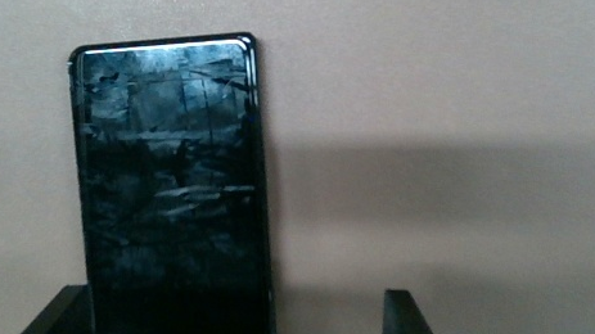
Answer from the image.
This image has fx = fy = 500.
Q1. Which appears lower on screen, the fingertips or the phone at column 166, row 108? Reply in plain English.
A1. The fingertips are lower in the picture.

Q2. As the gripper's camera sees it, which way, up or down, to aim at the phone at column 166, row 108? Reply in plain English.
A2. Up, in the camera frame.

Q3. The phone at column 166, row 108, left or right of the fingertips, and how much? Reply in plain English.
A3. Close to 29 millimeters to the left.

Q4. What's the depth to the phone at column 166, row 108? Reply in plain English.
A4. Depth: 186 millimeters.

